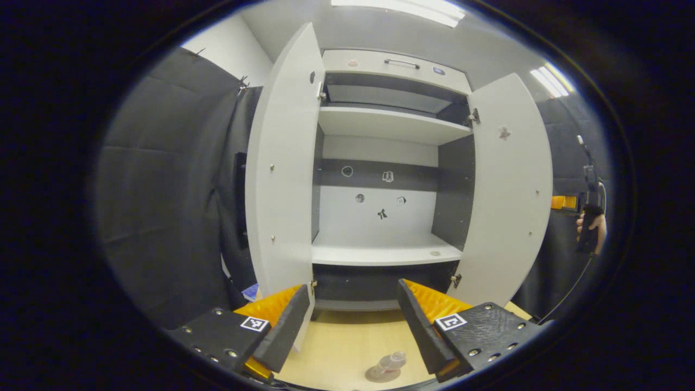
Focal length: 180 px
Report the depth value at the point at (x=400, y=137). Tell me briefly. Approximately 64.6 cm.
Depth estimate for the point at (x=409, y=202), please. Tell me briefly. 72.2 cm from the camera.
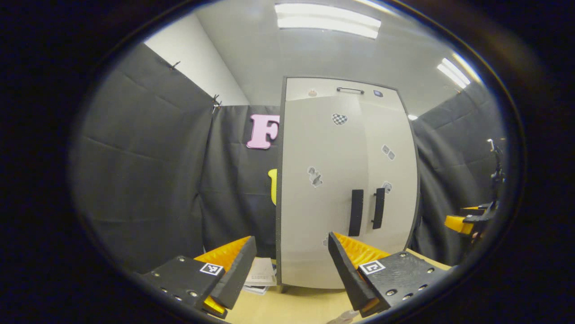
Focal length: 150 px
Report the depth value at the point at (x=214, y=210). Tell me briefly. Approximately 87.6 cm.
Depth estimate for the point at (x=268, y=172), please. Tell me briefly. 101.7 cm from the camera.
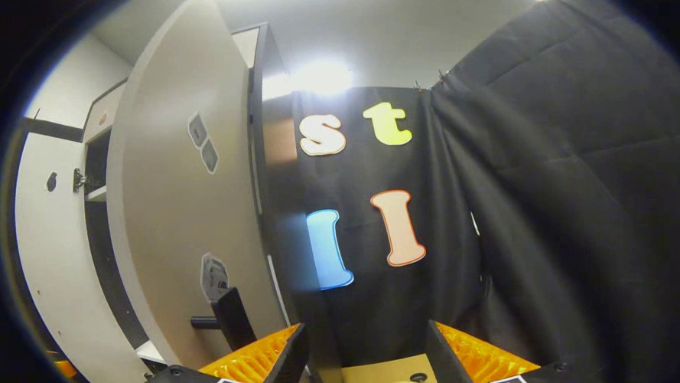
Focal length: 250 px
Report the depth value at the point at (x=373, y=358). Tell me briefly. Approximately 72.8 cm.
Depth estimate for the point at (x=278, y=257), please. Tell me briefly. 32.0 cm from the camera.
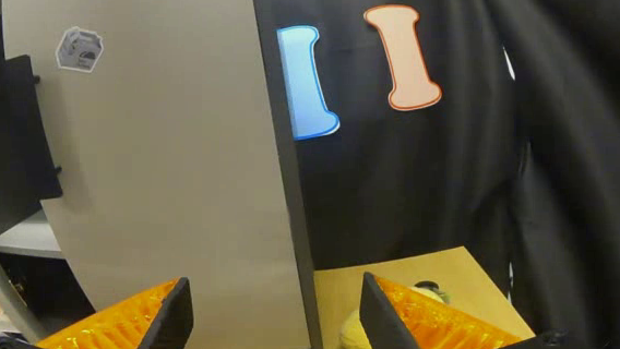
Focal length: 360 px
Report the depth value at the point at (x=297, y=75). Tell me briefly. Approximately 78.3 cm.
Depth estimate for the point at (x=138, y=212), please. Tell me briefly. 30.7 cm from the camera.
